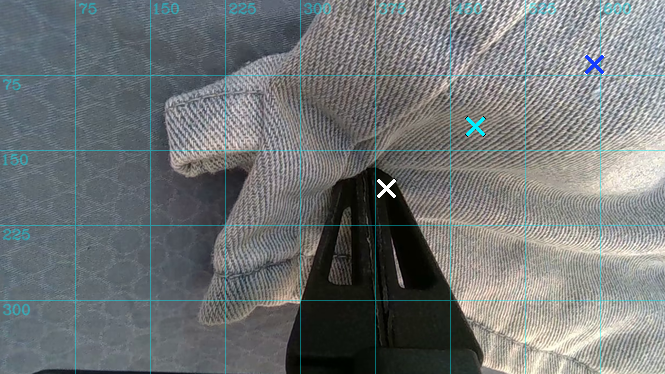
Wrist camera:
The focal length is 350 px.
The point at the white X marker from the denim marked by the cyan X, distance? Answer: Straight line: 0.031 m.
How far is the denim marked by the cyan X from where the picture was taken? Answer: 0.095 m.
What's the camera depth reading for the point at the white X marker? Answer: 0.109 m, roughly.
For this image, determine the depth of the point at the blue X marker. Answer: Its depth is about 0.086 m.
